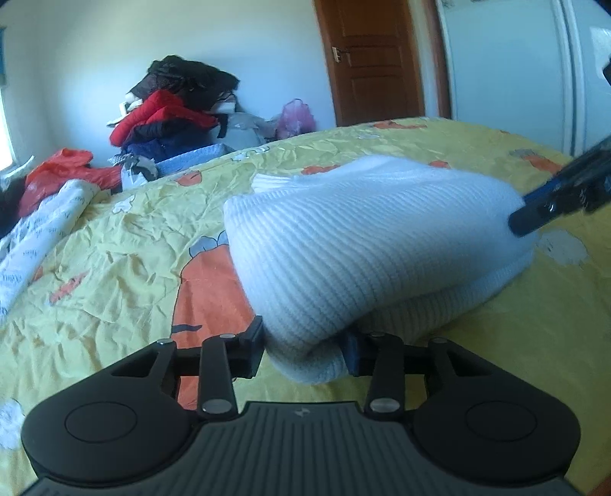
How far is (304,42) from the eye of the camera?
1.888 meters

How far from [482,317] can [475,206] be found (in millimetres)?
78

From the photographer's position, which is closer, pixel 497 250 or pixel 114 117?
pixel 497 250

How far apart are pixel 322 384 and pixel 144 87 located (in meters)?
2.061

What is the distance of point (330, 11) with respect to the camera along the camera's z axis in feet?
5.653

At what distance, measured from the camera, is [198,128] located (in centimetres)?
159.1

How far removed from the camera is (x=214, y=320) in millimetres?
221

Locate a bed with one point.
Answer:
(114, 266)

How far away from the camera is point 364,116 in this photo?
7.459ft

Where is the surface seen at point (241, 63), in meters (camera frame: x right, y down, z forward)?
(-0.484, -1.571, 1.901)

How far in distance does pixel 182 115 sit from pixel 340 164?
56.57 inches

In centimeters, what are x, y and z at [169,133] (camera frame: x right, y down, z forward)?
(-76.5, -72.0, 143.0)

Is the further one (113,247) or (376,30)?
(376,30)

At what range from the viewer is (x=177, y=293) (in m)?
0.258

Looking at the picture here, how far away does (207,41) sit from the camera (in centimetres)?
173.7

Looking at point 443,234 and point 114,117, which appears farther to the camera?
point 114,117

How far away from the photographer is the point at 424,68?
2.043 meters

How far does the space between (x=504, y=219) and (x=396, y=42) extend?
8.819 ft

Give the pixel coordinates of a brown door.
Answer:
(374, 60)

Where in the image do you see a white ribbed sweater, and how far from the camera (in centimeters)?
[366, 244], 14.3 centimeters
